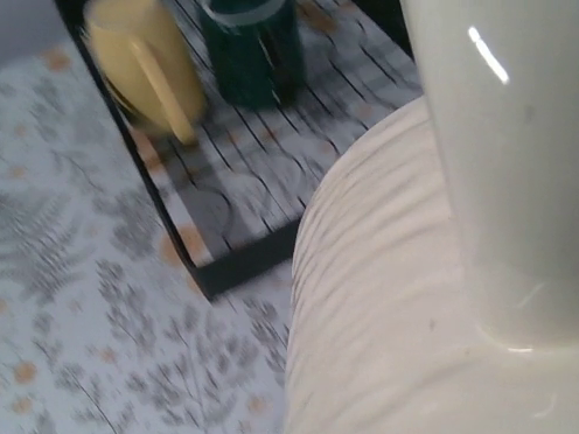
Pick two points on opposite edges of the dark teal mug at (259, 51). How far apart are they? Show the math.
Real span: about 8.3 cm
Endpoints: (209, 57), (302, 46)
Apparent span = sqrt((302 - 209)^2 + (57 - 46)^2) = 94 px
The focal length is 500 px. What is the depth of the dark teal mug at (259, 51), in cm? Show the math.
Distance = focal length * real span / apparent span = 500 * 8.3 / 94 = 44.1 cm
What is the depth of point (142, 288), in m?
0.43
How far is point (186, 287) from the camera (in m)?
0.42
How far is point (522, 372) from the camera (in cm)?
6.2
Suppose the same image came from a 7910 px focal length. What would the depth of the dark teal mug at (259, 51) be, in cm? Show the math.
Distance = focal length * real span / apparent span = 7910 * 8.3 / 94 = 698.4 cm
